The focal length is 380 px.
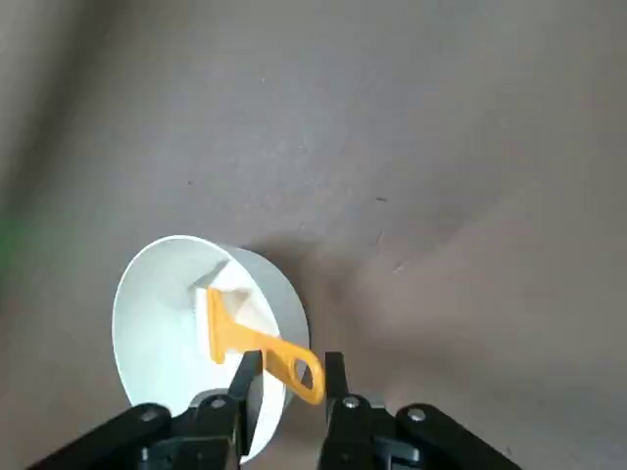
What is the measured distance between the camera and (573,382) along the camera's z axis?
0.155 meters

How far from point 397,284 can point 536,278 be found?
60 millimetres

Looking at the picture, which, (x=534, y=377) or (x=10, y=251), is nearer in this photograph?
(x=534, y=377)

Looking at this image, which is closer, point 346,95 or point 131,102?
point 346,95

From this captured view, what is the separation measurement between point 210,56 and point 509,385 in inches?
9.46

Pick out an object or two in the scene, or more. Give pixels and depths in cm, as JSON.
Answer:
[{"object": "small round white bowl", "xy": [156, 332], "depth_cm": 22.9}]

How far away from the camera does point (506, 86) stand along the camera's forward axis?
0.521 ft

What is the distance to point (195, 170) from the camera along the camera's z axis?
24.2cm

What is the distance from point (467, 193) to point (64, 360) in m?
0.349

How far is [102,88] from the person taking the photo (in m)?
0.279

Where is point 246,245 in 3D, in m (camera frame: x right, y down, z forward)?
(-0.041, 0.005, 0.227)

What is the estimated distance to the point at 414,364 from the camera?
18.5 cm

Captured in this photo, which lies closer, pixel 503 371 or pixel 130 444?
pixel 130 444

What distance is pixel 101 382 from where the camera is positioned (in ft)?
0.994

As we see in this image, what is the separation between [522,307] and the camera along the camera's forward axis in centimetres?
16.2

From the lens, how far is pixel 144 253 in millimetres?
199

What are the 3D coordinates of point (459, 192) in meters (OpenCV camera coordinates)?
(0.065, -0.020, 0.170)
